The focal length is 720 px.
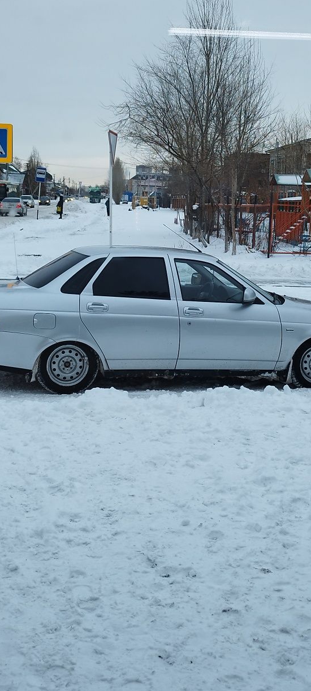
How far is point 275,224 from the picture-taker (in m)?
28.8

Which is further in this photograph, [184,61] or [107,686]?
[184,61]

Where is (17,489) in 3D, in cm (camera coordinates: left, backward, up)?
(85, -454, -87)

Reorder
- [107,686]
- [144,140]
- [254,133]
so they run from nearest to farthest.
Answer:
[107,686] < [254,133] < [144,140]

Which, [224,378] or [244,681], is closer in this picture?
[244,681]

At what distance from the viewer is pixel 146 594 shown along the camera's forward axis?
3.47 metres

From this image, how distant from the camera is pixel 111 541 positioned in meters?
3.95

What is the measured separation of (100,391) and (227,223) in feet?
66.5

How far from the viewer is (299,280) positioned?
55.5 ft

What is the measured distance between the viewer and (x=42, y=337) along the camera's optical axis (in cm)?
651

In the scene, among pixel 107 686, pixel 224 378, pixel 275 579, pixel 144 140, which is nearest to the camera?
pixel 107 686

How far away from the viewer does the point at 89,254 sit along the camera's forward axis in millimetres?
7032

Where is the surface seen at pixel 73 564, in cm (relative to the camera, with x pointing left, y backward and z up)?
(41, -372, -108)

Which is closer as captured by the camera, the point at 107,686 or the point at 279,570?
the point at 107,686

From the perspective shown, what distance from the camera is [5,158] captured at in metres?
15.7

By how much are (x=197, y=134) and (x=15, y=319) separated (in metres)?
21.5

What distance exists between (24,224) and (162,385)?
35420mm

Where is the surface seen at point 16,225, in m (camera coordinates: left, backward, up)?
(7.72, -39.58, 6.68)

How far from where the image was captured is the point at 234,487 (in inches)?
182

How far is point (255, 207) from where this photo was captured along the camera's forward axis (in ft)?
83.6

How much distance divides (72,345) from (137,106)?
23.8 meters

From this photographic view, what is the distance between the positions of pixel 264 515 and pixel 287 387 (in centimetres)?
256

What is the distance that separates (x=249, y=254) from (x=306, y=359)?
17279mm
